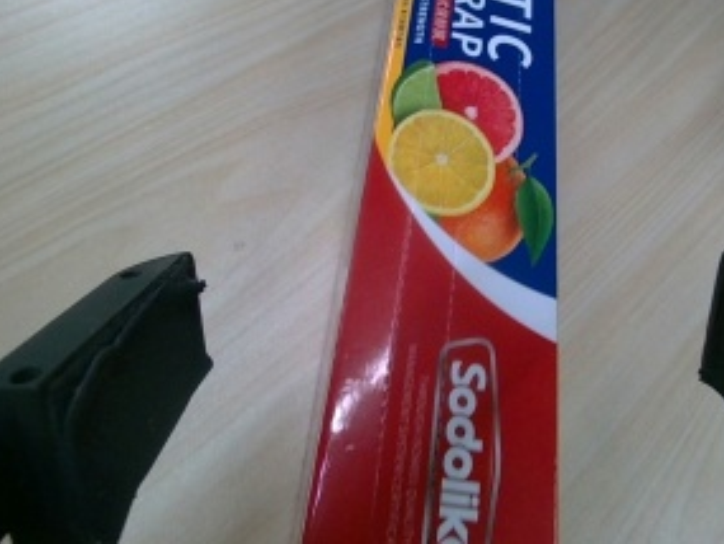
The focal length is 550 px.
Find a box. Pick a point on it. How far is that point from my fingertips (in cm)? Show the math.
Where the fingertips would meet: at (446, 276), depth ≈ 11.4 cm
Box: at (433, 469), depth ≈ 11.3 cm
Forward = object depth - fingertip depth = 11.3 - 11.4 = -0.1 cm
Right of the fingertips ≈ -0.3 cm
Down from the fingertips ≈ 4.0 cm
Distance = sqrt(forward^2 + right^2 + down^2) = sqrt((-0.1)^2 + (-0.3)^2 + 4.0^2) = 4.0 cm
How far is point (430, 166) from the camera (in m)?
0.14
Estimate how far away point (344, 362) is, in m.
0.12
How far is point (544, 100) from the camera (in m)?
0.16
